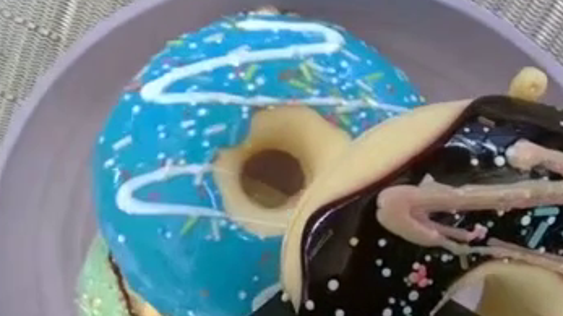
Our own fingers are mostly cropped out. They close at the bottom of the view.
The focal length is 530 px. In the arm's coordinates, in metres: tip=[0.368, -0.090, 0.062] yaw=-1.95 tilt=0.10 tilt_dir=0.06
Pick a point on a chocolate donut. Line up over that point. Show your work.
Chocolate donut: pixel (484, 206)
Spot straight below the gripper: (340, 311)
Offset right in the image ≈ 0.021 m
Offset up in the image ≈ 0.028 m
Image right, in the arm's axes = (cos(yaw), sin(yaw)) = (cos(-1.95), sin(-1.95)) = (-0.370, -0.929)
Image up, in the arm's axes = (-sin(yaw), cos(yaw)) = (0.929, -0.370)
Move = offset right × image right + offset up × image up = 0.021 × (-0.370, -0.929) + 0.028 × (0.929, -0.370) = (0.018, -0.030) m
Target = tip + move = (0.368, -0.090) + (0.018, -0.030) = (0.386, -0.120) m
Distance to move = √(0.018² + (-0.030)²) = 0.035 m
Lined up to begin with (within 0.02 m)? 0.035 ≥ 0.02, so no
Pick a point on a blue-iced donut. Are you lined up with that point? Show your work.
Blue-iced donut: pixel (260, 91)
Spot straight below the gripper: (340, 311)
Offset right in the image ≈ -0.018 m
Offset up in the image ≈ 0.045 m
Image right, in the arm's axes = (cos(yaw), sin(yaw)) = (cos(-1.95), sin(-1.95)) = (-0.370, -0.929)
Image up, in the arm's axes = (-sin(yaw), cos(yaw)) = (0.929, -0.370)
Move = offset right × image right + offset up × image up = -0.018 × (-0.370, -0.929) + 0.045 × (0.929, -0.370) = (0.048, 0.000) m
Target = tip + move = (0.368, -0.090) + (0.048, 0.000) = (0.416, -0.090) m
Distance to move = √(0.048² + 0.000²) = 0.048 m
Lined up (within 0.02 m)? 0.048 ≥ 0.02, so no
